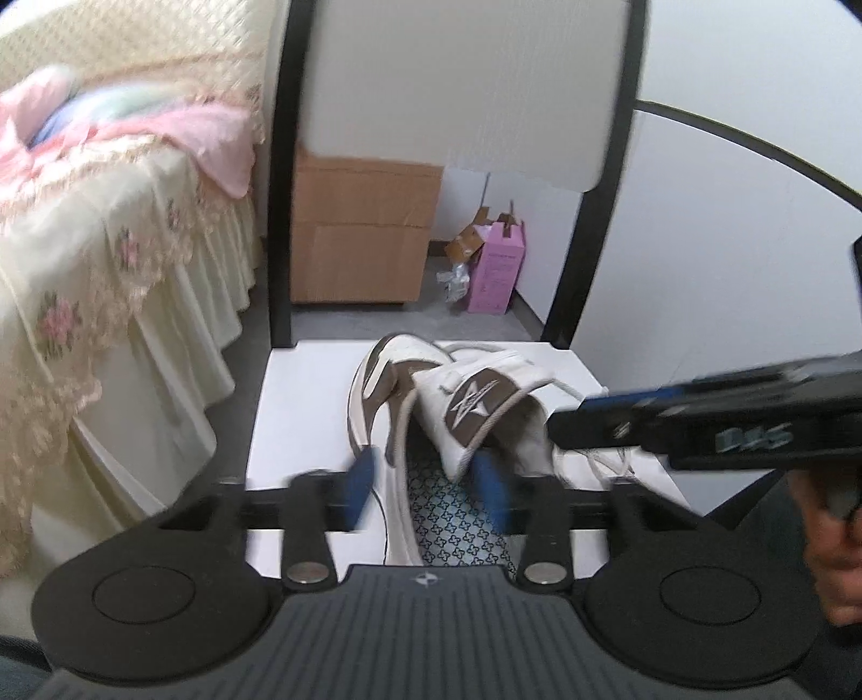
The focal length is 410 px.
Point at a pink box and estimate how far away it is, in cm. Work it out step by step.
Pixel: (495, 271)
Endpoints: (470, 264), (519, 271)
Size in the image = √((519 − 470)² + (271 − 264)²) = 49 px
Real size ≈ 15.3 cm
Depth = focal length × real size / size in the image = 410 × 15.3 / 49 = 128.0 cm
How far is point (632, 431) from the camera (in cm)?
12.0
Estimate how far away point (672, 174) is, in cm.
61.5
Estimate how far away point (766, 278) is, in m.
0.444
